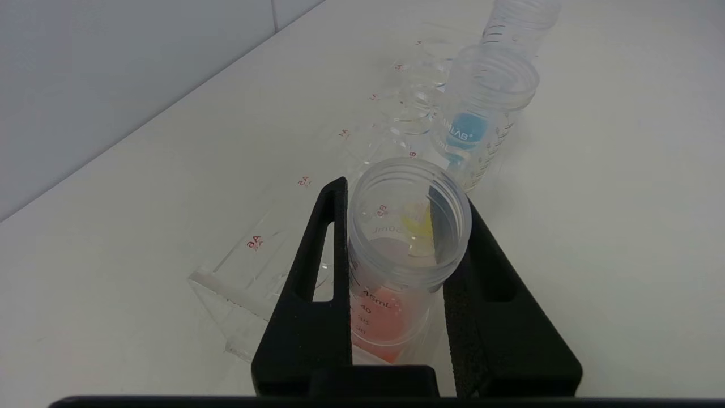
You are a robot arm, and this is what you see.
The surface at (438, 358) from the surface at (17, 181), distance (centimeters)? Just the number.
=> 27.6
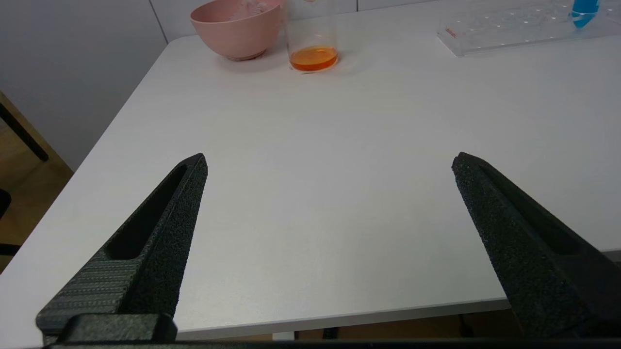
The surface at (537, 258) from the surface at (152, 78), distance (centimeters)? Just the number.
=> 55.7
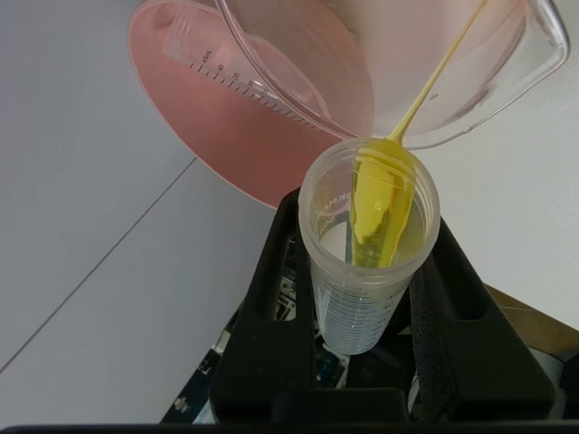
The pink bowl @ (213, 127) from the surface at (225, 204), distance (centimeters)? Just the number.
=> 27.4
